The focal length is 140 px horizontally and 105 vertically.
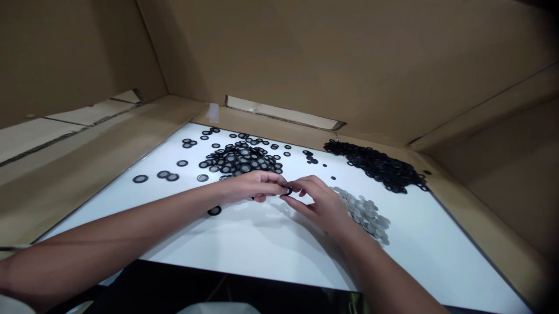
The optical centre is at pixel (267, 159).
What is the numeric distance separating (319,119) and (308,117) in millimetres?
55

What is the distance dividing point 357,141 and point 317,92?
1.058 feet

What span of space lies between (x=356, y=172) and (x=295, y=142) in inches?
9.32

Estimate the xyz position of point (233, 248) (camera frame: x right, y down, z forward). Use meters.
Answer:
(-0.055, 0.191, 0.222)

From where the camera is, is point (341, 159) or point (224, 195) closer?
point (224, 195)

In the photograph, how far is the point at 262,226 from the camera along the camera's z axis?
259mm

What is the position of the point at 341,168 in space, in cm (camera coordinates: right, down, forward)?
(23.7, 3.7, 44.0)

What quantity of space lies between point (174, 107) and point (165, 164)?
310mm

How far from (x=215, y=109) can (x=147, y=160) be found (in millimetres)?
334

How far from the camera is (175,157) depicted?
0.344m

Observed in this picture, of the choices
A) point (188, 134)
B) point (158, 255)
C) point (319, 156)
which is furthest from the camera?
point (319, 156)

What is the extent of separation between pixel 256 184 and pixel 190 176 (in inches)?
7.20

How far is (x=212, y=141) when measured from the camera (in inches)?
16.22

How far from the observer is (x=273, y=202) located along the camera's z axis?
11.94 inches

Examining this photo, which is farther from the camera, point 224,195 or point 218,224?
point 218,224

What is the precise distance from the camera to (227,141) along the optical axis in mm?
420

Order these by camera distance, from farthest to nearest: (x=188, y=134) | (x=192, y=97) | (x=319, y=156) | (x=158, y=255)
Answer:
(x=192, y=97)
(x=319, y=156)
(x=188, y=134)
(x=158, y=255)

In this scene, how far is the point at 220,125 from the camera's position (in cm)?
47.5

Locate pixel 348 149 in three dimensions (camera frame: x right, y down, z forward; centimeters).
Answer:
(29.2, -4.9, 49.3)

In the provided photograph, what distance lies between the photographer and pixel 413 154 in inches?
24.31

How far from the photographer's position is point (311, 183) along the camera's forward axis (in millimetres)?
211

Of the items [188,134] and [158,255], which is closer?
[158,255]

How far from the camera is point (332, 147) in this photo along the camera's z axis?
50.8 centimetres
